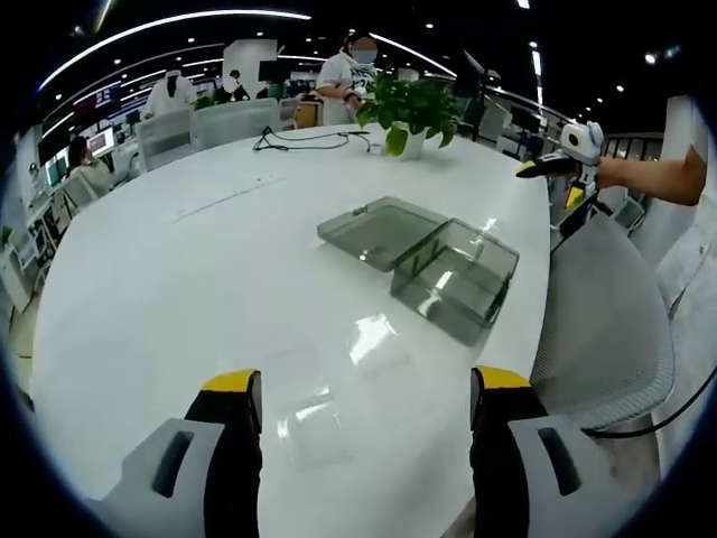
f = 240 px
1. Taking depth into account, what's the distance between point x=195, y=128 and the box at pixel x=454, y=270?
1. 1127 millimeters
2. 775 millimeters
1
2. What distance separates the box at pixel x=454, y=270 from the camera?
1. 1396 millimeters
2. 303 millimeters
3. 650 millimeters
4. 141 millimeters
2
3. What is the true 3D distance from point x=434, y=102 to point x=520, y=315?
1. 260 millimeters
2. 953 millimeters
3. 618 millimeters
4. 401 millimeters
3
4. what is distance between point x=232, y=321 and point x=221, y=167
1. 293 millimeters
2. 563 millimeters
3. 152 millimeters
4. 79 millimeters
2
